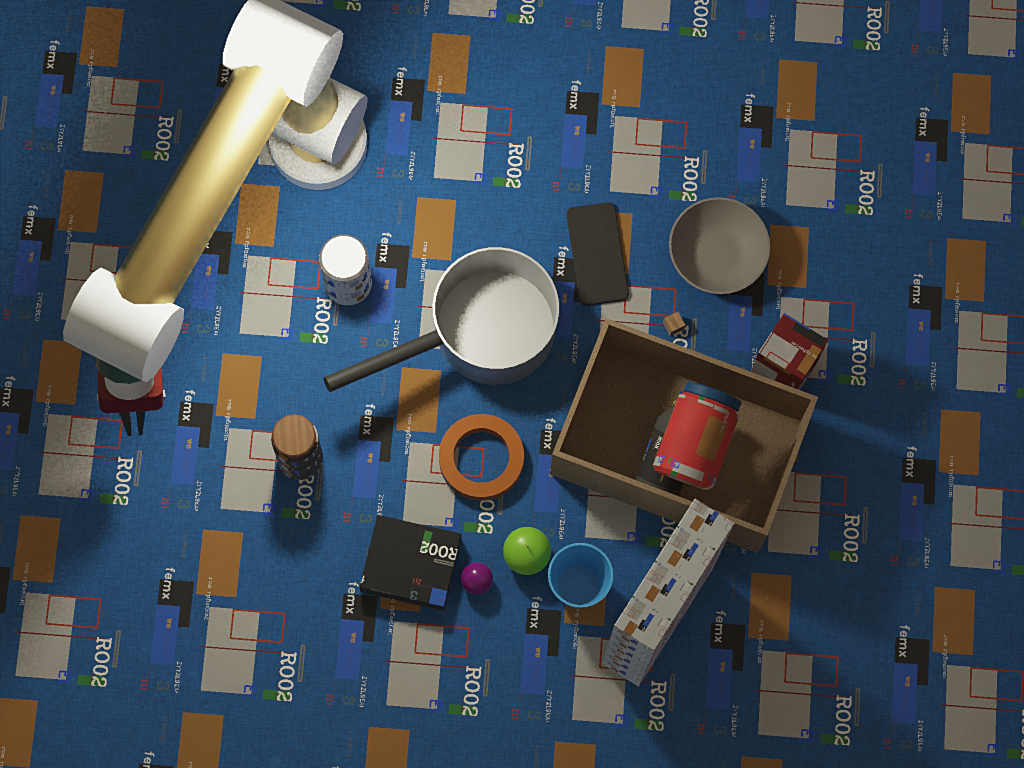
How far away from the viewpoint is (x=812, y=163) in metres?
3.58

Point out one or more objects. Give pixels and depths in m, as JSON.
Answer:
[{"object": "ball", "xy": [477, 578], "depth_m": 3.377}, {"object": "can", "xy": [345, 269], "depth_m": 3.400}]

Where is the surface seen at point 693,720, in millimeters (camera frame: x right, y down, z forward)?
(241, 446, 3375)

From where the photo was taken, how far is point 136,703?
337.2 centimetres

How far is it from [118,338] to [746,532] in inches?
33.83

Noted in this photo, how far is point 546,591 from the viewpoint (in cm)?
341.7

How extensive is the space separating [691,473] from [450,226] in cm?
52.6

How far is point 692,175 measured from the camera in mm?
3569

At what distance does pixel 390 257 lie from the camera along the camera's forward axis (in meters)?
3.53

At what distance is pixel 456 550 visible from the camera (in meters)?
3.40

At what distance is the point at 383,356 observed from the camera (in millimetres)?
3383

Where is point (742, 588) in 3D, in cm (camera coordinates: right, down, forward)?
(31.0, 27.5, 342.1)

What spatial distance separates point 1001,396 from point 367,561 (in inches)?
35.33

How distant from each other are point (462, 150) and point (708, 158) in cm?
34.6

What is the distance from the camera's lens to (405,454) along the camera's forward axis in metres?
3.46
